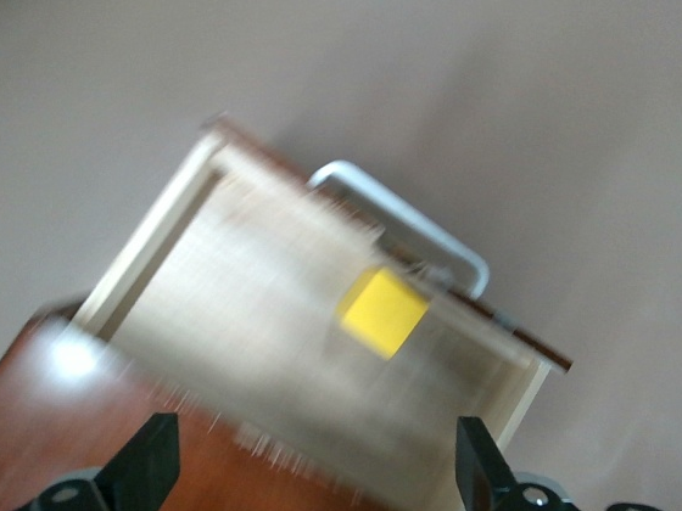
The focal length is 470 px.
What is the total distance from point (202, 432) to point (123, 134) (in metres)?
0.328

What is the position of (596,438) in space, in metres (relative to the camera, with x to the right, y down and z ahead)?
(0.311, 0.224, 0.569)

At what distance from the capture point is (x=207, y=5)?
488mm

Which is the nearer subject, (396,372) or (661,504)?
(396,372)

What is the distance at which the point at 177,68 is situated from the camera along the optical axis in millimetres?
486

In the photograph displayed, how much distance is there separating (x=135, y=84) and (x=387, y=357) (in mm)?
370

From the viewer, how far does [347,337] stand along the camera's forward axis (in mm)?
403

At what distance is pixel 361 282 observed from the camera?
1.268ft

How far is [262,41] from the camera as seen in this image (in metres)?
0.497

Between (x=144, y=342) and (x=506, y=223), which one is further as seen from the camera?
(x=506, y=223)

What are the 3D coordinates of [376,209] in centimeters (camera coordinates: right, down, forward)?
(3.0, -3.7, 38.7)

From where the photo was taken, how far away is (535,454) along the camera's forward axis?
1.830ft

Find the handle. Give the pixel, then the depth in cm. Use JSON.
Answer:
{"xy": [408, 223], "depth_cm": 38.2}

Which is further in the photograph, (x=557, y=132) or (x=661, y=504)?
(x=661, y=504)

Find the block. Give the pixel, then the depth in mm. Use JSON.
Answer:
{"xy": [381, 312], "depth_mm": 369}

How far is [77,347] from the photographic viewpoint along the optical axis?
0.283m

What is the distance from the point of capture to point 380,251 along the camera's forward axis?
0.355m

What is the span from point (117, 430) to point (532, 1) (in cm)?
59.4

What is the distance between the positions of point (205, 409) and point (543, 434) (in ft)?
1.431
